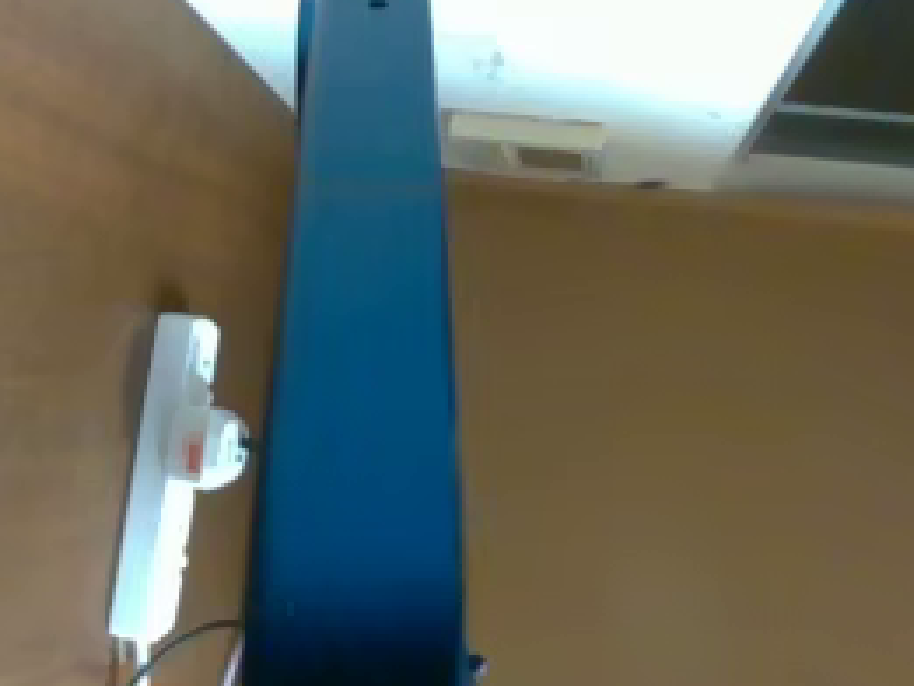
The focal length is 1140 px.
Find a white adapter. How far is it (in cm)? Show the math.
Pixel: (187, 463)
Edges: (160, 636), (212, 322)
Apparent span = √((212 - 160)² + (636 - 322)²) = 318 px
Actual span ≈ 20.7 cm
Depth = focal length × actual span / apparent span = 1140 × 20.7 / 318 = 74.2 cm
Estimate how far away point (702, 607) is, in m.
1.011
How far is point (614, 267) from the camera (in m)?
1.068
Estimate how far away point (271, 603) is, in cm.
6.8
